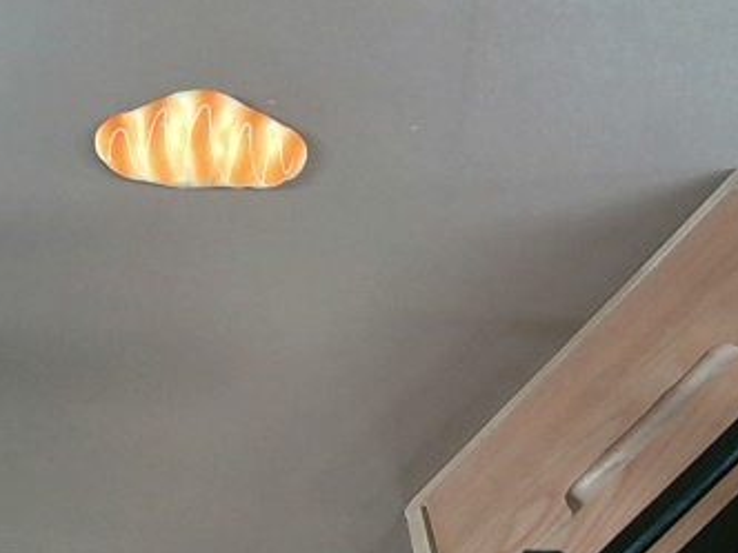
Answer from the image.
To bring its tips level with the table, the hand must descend 0.43 meters.
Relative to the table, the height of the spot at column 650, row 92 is 0.00 meters.
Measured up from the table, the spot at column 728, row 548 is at 0.26 meters.
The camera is 0.59 meters above the table.
